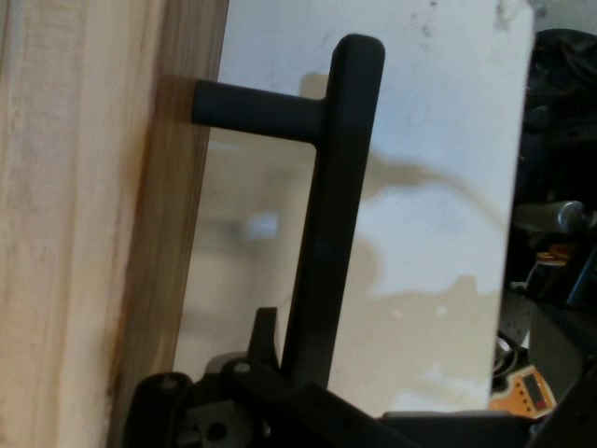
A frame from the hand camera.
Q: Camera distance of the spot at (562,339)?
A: approximately 14.8 centimetres
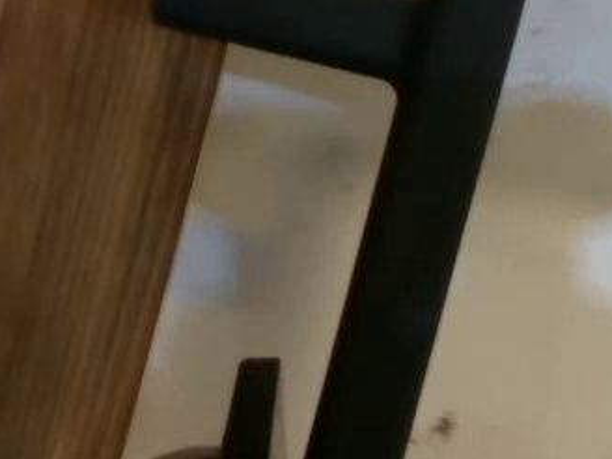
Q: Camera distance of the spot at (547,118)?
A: approximately 23.5 centimetres
